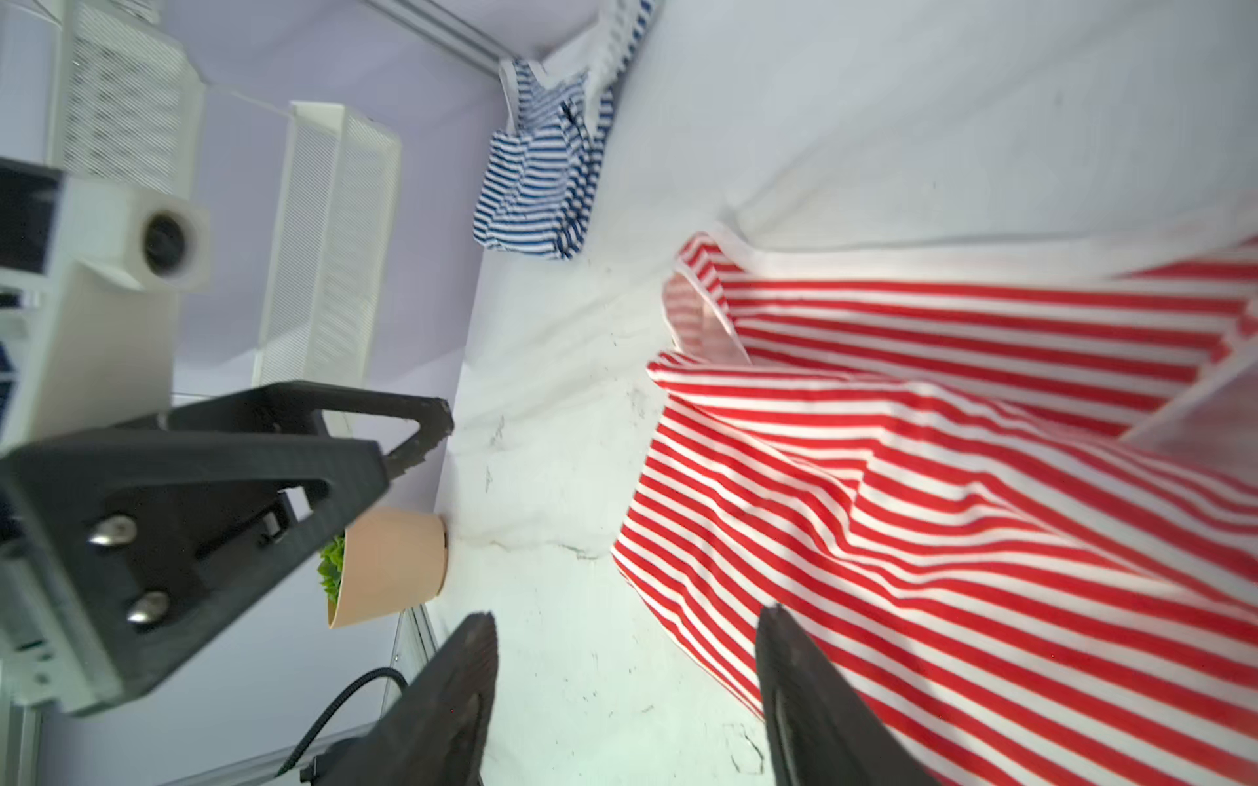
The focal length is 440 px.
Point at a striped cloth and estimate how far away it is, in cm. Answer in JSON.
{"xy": [539, 187], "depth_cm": 42.9}
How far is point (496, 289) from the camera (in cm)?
56.4
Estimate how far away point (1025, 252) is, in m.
0.157
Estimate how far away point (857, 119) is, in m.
0.212
